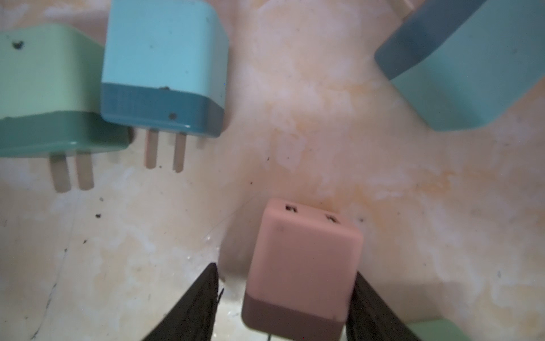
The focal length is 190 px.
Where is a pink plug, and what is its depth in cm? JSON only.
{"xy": [301, 265], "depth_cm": 7.0}
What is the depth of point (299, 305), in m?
0.070
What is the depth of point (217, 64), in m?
0.077
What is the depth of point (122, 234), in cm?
10.2
